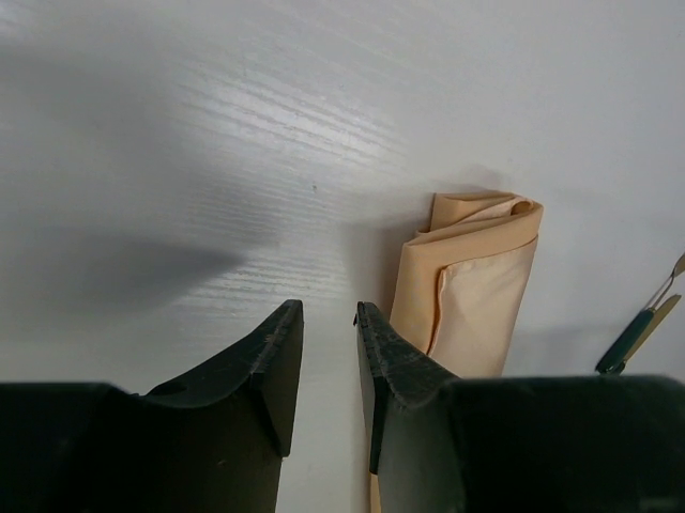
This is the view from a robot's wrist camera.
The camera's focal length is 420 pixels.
The estimated depth of the spot at (480, 27) from the camera is 7.2 in.
As far as I can tell, the spot at (300, 486) is 9.0 in from the camera.
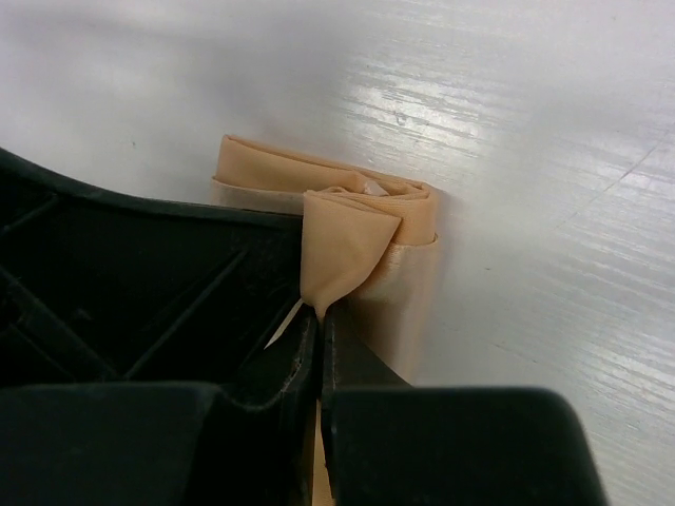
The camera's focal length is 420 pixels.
The estimated depth of the spot at (478, 143) from the camera is 5.1 in.
As far as I can tell, the spot at (282, 231) is 5.0 in from the camera.
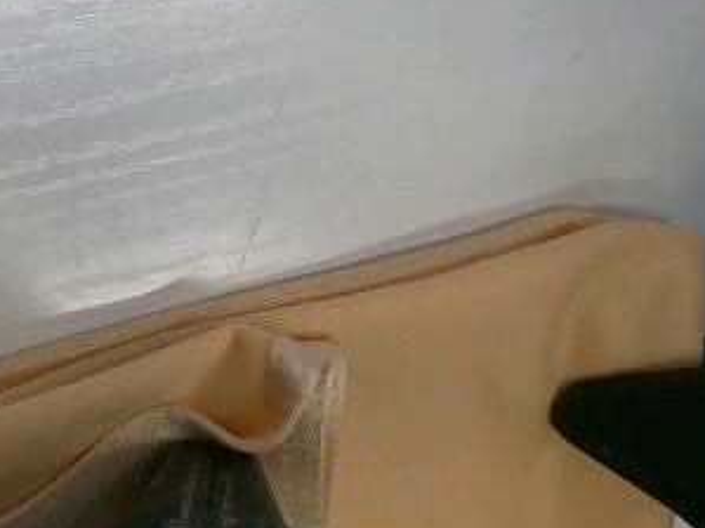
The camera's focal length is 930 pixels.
The estimated depth of the spot at (161, 189) from the camera is 5.3 in.
As far as I can tell, the spot at (163, 225) is 5.4 in from the camera.
